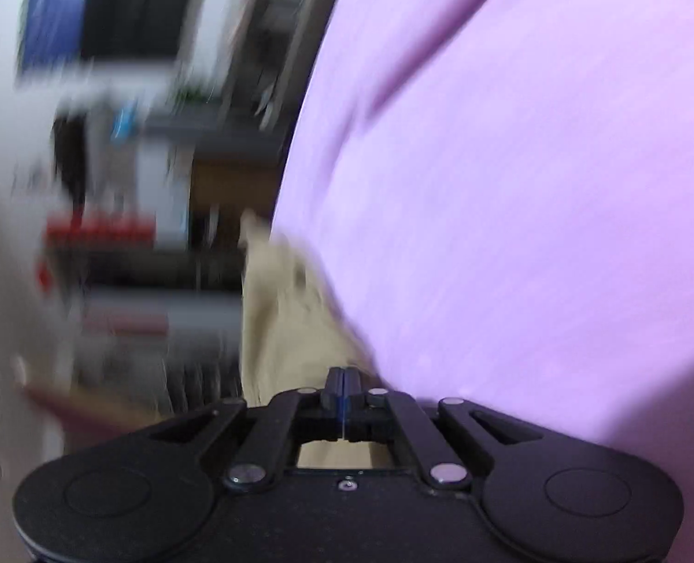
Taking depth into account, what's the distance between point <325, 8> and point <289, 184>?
1.863 m
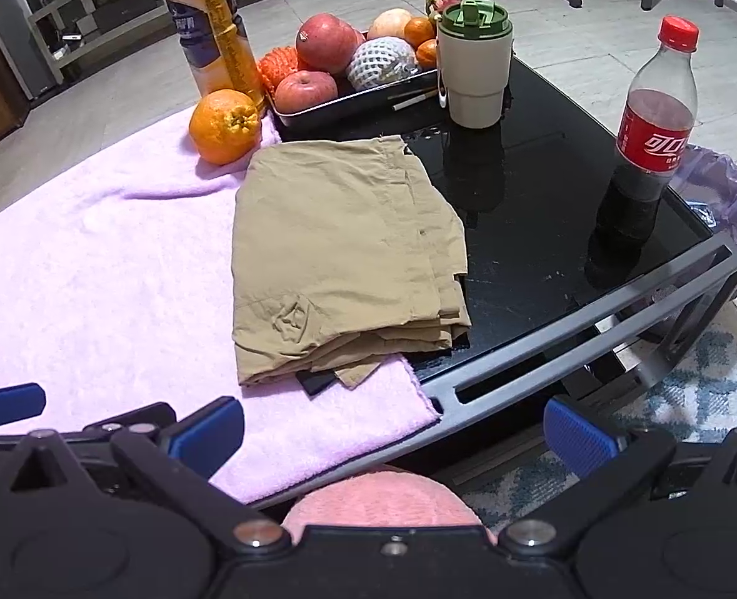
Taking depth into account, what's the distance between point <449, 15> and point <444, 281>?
0.292 m
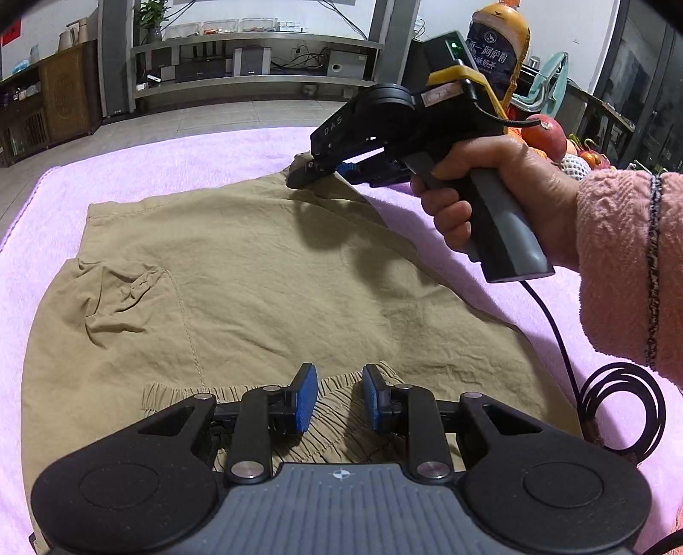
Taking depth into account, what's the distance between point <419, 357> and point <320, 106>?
2.078 m
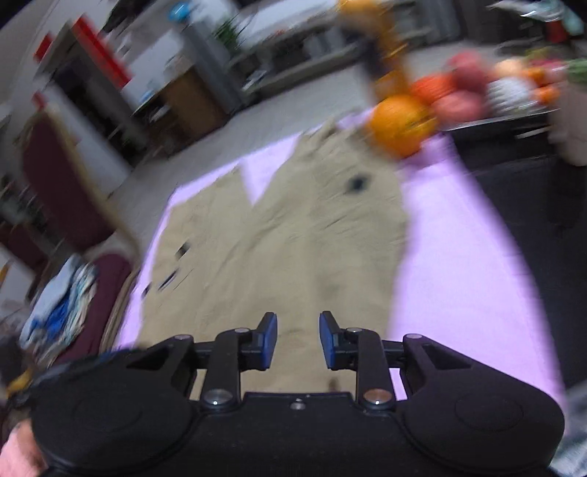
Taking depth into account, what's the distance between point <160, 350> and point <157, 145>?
2.819 m
